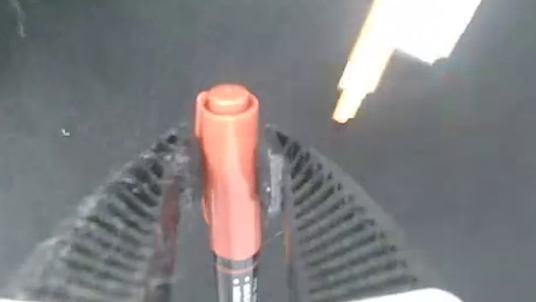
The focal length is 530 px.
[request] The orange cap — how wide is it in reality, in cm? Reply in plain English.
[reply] Around 1.1 centimetres, I'd say.
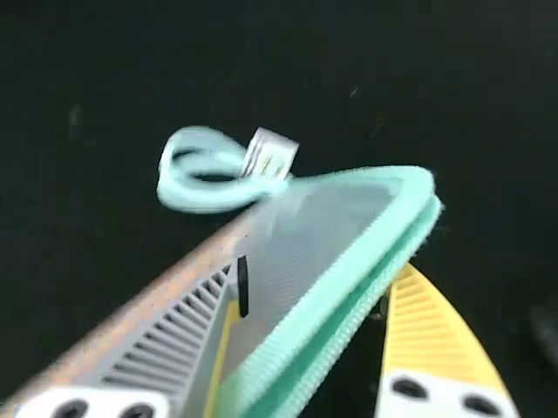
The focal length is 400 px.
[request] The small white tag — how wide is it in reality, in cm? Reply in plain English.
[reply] Around 3.3 centimetres, I'd say.
